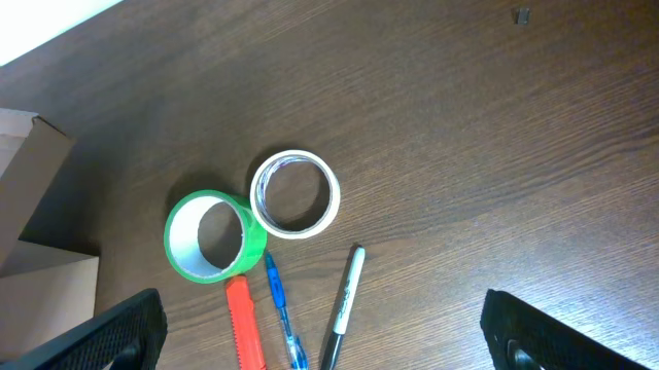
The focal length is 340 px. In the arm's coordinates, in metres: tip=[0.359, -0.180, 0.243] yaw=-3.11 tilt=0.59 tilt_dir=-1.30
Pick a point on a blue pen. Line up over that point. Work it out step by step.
Blue pen: at (293, 345)
Going straight down, the gripper lands at: (365, 252)
Error right in the picture ≈ -0.073 m
Error up in the picture ≈ -0.095 m
Picture right, in the arm's axes = (cos(yaw), sin(yaw)) = (cos(-3.11), sin(-3.11)) = (-1.000, -0.032)
Picture up, in the arm's axes = (-sin(yaw), cos(yaw)) = (0.032, -1.000)
Move = error right · picture right + error up · picture up = -0.073 · (-1.000, -0.032) + (-0.095) · (0.032, -1.000) = (0.070, 0.097) m
Goal = tip + move = (0.359, -0.180) + (0.070, 0.097) = (0.429, -0.083) m
Distance to move = √(0.070² + 0.097²) = 0.120 m
Lined up before the move (within 0.02 m)? 0.120 ≥ 0.02, so no
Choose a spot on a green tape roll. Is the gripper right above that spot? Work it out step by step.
Green tape roll: at (188, 261)
Going straight down, the gripper lands at: (365, 252)
Error right in the picture ≈ -0.177 m
Error up in the picture ≈ -0.010 m
Picture right, in the arm's axes = (cos(yaw), sin(yaw)) = (cos(-3.11), sin(-3.11)) = (-1.000, -0.032)
Picture up, in the arm's axes = (-sin(yaw), cos(yaw)) = (0.032, -1.000)
Move = error right · picture right + error up · picture up = -0.177 · (-1.000, -0.032) + (-0.010) · (0.032, -1.000) = (0.177, 0.016) m
Goal = tip + move = (0.359, -0.180) + (0.177, 0.016) = (0.536, -0.164) m
Distance to move = √(0.177² + 0.016²) = 0.178 m
Lined up (within 0.02 m)? 0.178 ≥ 0.02, so no
